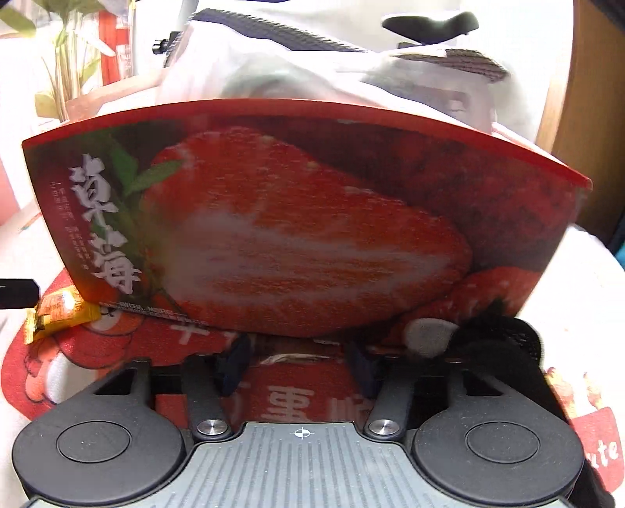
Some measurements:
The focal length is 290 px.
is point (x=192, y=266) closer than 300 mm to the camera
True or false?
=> true
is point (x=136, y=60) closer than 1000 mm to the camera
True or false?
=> true
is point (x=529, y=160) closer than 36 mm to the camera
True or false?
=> false
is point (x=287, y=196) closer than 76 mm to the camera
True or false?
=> false
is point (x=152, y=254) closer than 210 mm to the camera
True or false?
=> true
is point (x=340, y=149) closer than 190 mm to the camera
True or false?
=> true
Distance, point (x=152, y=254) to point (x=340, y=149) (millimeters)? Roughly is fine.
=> 102 mm
